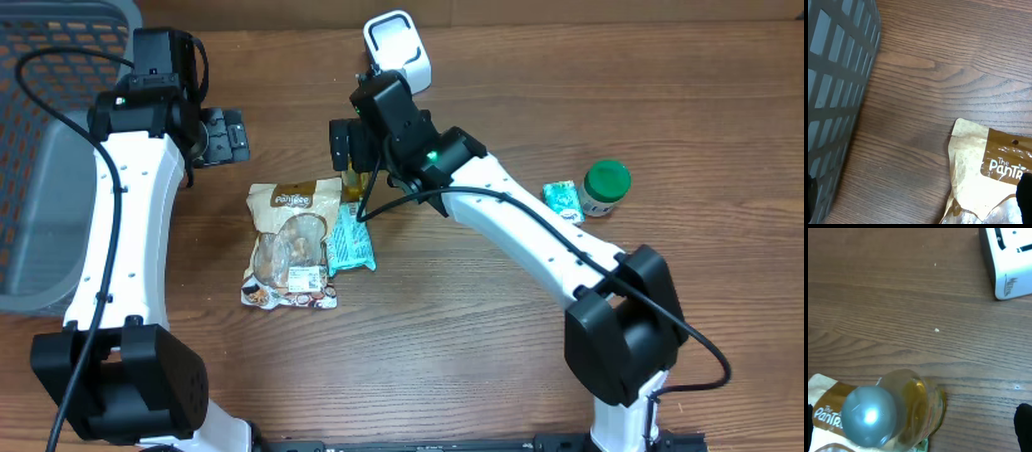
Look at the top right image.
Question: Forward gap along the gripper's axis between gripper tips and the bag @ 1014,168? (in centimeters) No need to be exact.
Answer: 11

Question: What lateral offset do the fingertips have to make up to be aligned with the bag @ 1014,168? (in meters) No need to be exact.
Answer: right: 0.12

